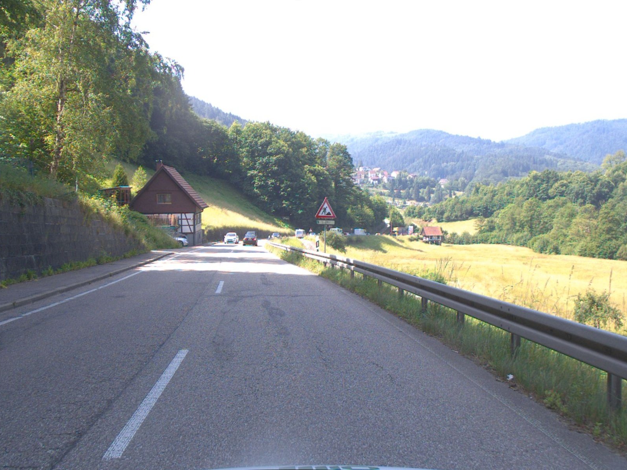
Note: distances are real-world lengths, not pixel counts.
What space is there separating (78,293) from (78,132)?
22.1 metres

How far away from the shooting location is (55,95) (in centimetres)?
3409

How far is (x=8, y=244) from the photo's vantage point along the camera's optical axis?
54.5 ft

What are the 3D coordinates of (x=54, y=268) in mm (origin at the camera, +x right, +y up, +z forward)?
(-8217, -1019, 19850)

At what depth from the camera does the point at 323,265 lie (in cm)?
2557

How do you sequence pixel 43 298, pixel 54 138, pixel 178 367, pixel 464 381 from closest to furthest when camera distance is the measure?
1. pixel 464 381
2. pixel 178 367
3. pixel 43 298
4. pixel 54 138

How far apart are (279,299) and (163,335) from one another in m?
5.47

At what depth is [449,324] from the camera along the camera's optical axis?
9.40m

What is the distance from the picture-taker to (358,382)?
651cm

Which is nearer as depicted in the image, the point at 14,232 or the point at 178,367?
the point at 178,367

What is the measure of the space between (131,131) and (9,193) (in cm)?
1958

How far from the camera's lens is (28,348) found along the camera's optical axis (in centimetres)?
811

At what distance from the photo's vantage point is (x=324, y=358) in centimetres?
775

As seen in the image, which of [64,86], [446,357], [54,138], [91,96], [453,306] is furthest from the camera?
[54,138]

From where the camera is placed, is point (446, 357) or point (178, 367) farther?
point (446, 357)

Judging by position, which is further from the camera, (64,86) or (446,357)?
(64,86)

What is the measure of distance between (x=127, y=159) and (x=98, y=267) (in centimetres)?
1162

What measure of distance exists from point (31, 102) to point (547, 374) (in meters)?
35.1

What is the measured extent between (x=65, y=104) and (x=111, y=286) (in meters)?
20.2

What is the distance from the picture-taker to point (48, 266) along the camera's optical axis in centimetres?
1954

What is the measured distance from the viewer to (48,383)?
6273 millimetres

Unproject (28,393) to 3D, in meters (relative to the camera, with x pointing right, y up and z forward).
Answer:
(-2.71, -1.44, 5.94)

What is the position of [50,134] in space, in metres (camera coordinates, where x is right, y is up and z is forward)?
(-15.51, 5.67, 36.88)
